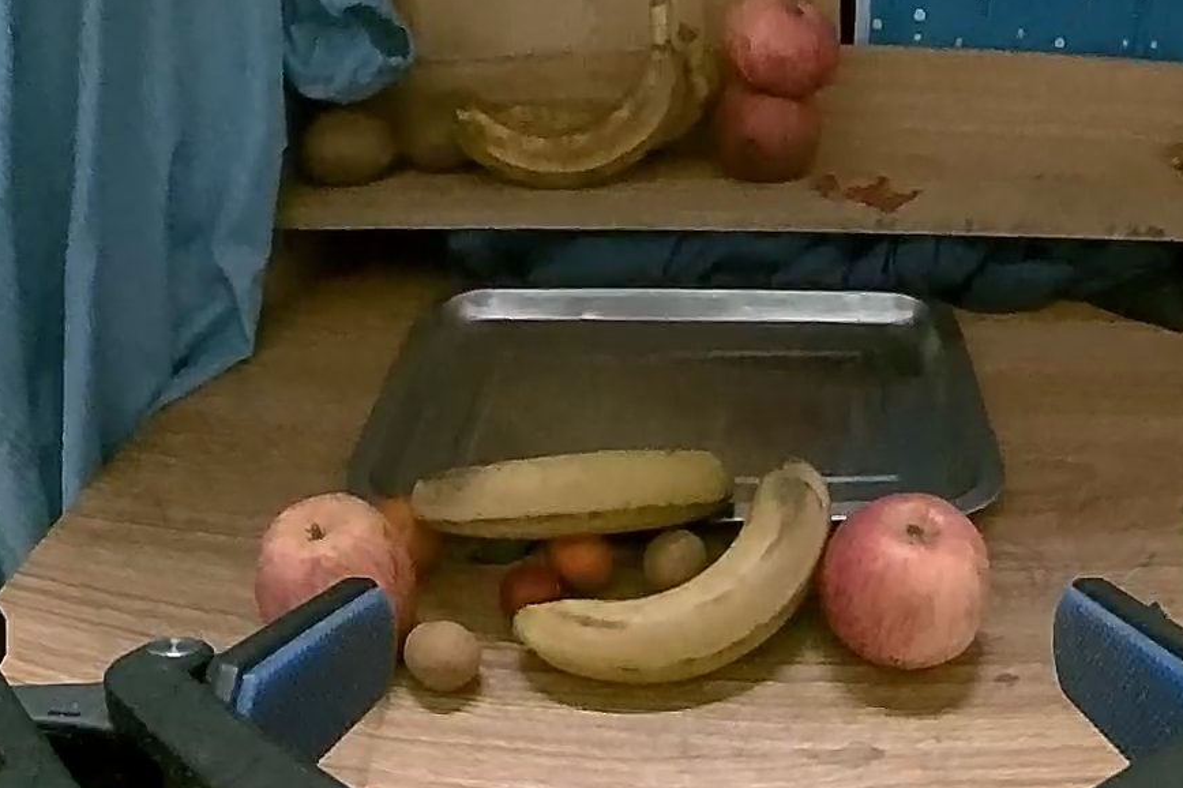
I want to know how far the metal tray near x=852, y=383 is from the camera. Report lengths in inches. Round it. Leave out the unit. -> 21
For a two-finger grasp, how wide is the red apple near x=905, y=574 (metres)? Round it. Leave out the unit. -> 0.06
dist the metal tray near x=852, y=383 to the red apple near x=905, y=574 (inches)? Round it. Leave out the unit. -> 8
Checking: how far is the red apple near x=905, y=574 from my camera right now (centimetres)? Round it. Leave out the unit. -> 35
